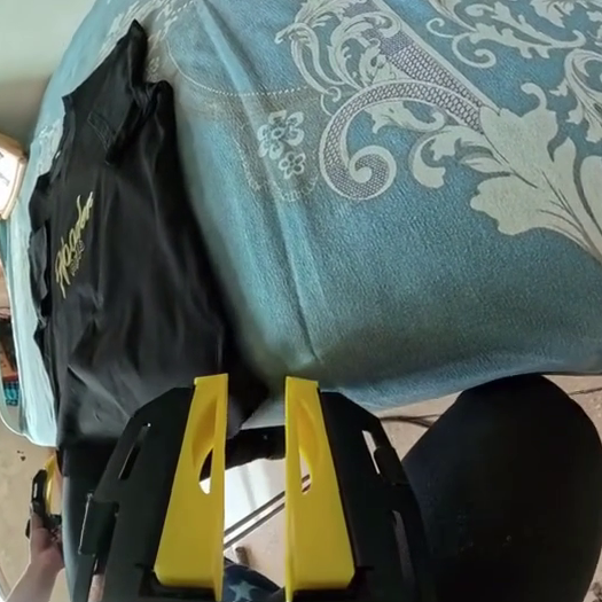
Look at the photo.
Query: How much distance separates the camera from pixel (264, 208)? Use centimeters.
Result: ~24.4cm
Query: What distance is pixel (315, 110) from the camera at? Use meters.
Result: ~0.226m
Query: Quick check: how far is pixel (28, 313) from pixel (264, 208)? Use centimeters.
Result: ~104.2cm
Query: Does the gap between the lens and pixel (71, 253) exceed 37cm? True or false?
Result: True
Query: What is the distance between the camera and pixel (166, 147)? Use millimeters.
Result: ~318mm
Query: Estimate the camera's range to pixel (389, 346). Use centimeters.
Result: ~18.6cm
